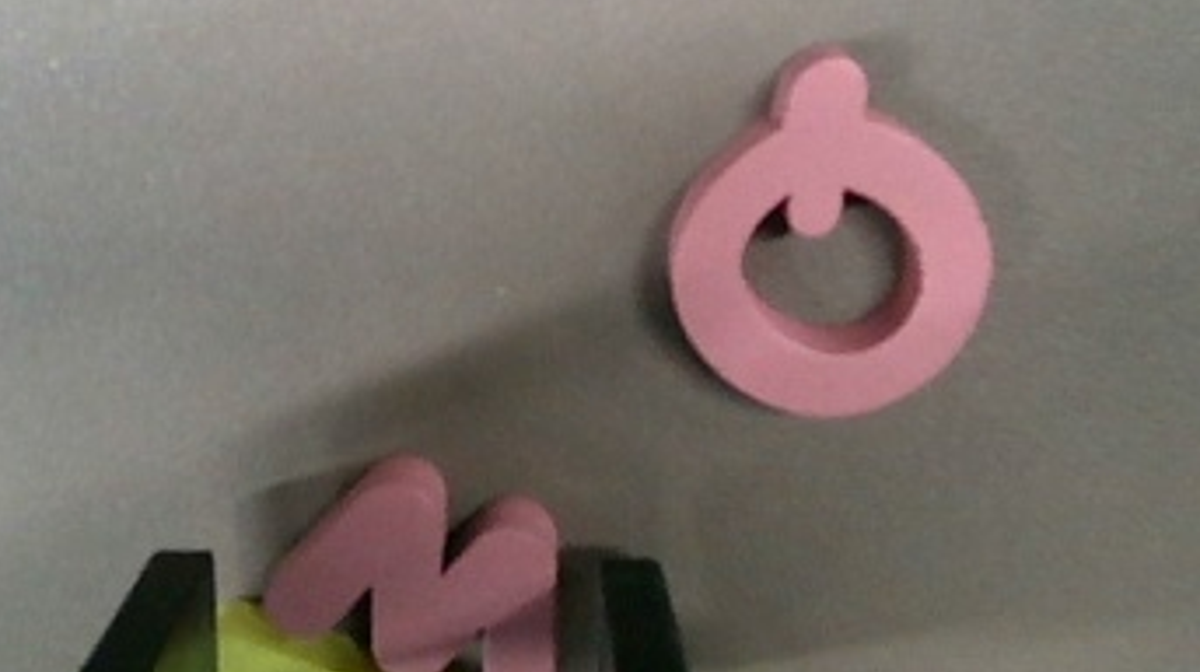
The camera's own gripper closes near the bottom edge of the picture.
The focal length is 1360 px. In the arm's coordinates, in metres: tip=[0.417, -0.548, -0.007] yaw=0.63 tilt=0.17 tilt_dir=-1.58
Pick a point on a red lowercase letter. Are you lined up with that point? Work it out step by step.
Red lowercase letter: at (421, 589)
Spot straight below the gripper: (401, 667)
Error right in the image ≈ 0.003 m
Error up in the image ≈ 0.015 m
Image right, in the arm's axes = (cos(yaw), sin(yaw)) = (cos(0.63), sin(0.63)) = (0.808, 0.589)
Image up, in the arm's axes = (-sin(yaw), cos(yaw)) = (-0.589, 0.808)
Move = error right × image right + error up × image up = 0.003 × (0.808, 0.589) + 0.015 × (-0.589, 0.808) = (-0.006, 0.014) m
Target = tip + move = (0.417, -0.548) + (-0.006, 0.014) = (0.411, -0.534) m
Distance to move = √((-0.006)² + 0.014²) = 0.015 m
Lined up (within 0.02 m)? 0.015 < 0.02, so yes
